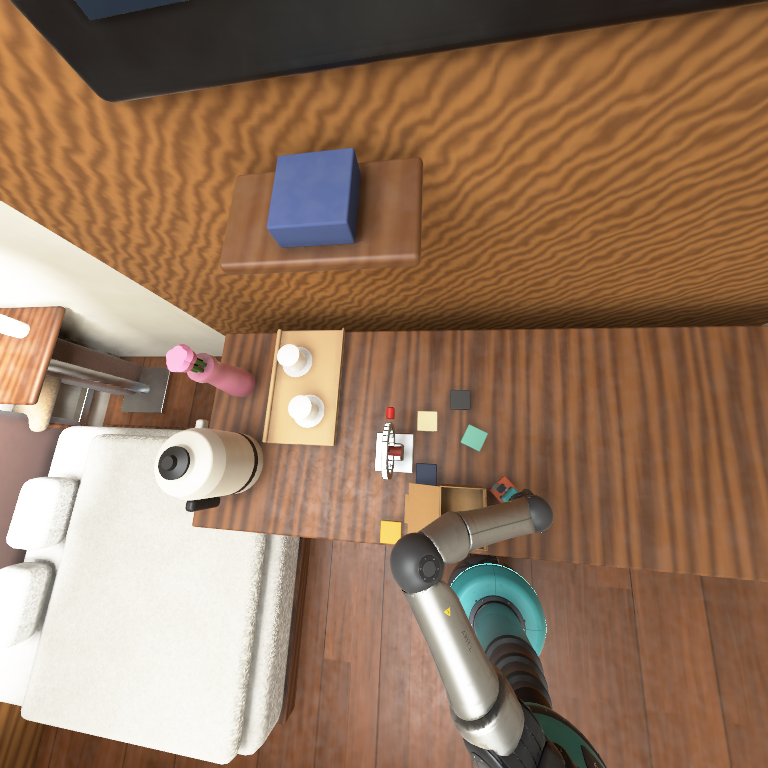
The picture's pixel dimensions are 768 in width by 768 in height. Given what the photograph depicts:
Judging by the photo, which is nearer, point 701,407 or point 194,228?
point 194,228

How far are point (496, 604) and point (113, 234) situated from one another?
5.415 ft

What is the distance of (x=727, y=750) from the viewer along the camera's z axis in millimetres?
1264

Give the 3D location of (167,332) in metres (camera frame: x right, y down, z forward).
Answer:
(-1.139, -0.271, 1.686)

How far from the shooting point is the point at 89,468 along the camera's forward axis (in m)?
1.453

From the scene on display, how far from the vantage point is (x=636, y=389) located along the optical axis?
93.7 cm

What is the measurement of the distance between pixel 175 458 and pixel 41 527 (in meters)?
1.190

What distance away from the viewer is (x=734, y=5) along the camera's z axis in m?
0.364

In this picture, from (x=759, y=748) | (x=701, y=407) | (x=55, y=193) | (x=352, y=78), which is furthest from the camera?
(x=759, y=748)

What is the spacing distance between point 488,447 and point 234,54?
97.3 centimetres

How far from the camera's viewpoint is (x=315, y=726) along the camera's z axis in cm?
149.7

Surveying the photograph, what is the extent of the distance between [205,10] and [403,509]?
1.041 meters

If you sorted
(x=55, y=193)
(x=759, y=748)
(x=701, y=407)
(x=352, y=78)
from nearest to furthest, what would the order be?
(x=352, y=78), (x=55, y=193), (x=701, y=407), (x=759, y=748)

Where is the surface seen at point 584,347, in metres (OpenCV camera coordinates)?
(0.618, -0.112, 0.988)

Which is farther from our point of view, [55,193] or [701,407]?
[701,407]

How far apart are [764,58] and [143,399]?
2.646 meters

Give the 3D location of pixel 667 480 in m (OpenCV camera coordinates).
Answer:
(0.770, 0.262, 0.870)

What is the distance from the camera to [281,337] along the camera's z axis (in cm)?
114.5

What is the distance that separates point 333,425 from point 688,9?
1.014 meters

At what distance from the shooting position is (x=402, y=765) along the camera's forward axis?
1.412 m

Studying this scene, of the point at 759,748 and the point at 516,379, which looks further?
the point at 759,748

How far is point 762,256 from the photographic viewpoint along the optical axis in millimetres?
806

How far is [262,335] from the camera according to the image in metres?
1.177
